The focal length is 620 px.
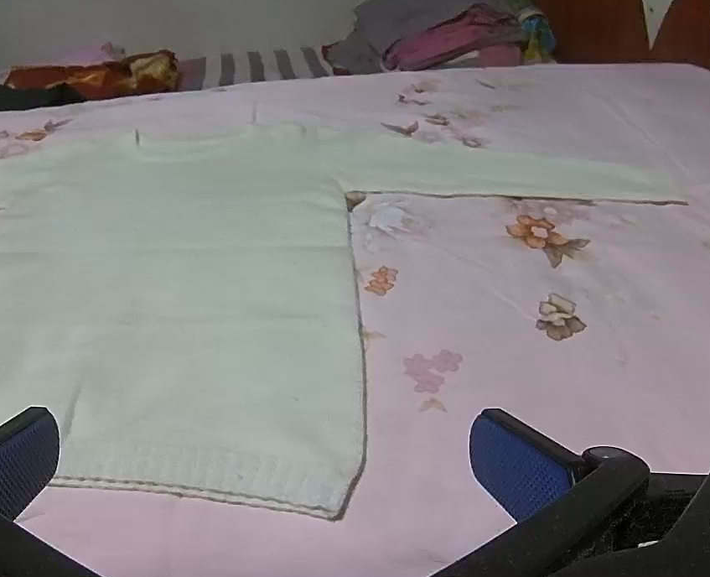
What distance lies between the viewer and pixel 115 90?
1531 millimetres

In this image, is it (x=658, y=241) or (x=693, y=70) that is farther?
(x=693, y=70)

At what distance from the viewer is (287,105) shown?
82.3cm

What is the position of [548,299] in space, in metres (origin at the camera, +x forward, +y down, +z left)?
(0.457, 0.009, -0.147)

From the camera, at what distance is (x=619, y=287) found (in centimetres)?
46.9

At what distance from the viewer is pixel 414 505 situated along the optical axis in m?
0.31

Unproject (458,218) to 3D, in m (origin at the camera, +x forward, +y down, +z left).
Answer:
(0.564, -0.063, -0.096)

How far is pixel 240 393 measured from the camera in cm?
37.2

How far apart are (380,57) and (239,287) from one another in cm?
146.6

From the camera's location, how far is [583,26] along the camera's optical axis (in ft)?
5.20

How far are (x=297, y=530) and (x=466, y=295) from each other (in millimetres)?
231

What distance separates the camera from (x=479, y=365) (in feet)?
1.31

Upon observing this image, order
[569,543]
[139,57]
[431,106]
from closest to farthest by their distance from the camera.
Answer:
[569,543]
[431,106]
[139,57]

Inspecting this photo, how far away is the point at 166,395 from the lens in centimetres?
36.9

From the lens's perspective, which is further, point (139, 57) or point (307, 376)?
point (139, 57)

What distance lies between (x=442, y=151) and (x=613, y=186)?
197 mm

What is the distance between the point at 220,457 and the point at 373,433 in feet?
0.29

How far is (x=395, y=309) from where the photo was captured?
450mm

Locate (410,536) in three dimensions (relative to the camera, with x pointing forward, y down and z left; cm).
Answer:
(29.5, 12.3, -3.0)

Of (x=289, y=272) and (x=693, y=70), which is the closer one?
(x=289, y=272)

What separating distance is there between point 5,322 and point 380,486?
0.31 meters

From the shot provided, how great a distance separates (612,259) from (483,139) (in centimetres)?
28.4

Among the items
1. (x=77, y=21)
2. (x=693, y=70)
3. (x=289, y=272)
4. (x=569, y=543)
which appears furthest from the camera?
(x=77, y=21)
